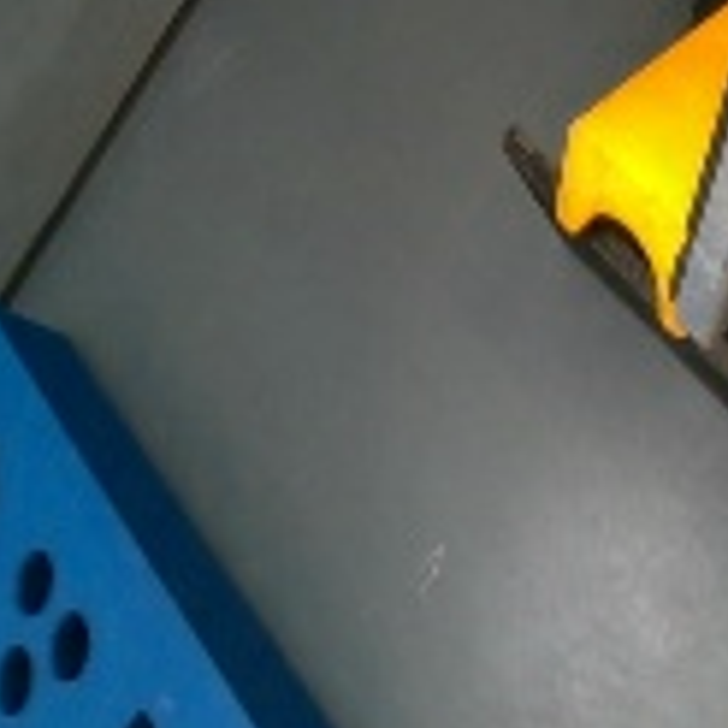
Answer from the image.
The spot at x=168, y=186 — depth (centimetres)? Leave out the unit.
44

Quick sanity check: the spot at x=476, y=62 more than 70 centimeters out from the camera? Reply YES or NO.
NO

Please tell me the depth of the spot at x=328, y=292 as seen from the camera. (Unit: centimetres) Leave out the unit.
39

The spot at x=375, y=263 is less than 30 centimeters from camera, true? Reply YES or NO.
NO

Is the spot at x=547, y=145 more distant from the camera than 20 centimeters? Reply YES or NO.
YES

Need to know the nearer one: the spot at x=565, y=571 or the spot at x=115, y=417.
spot at x=565, y=571

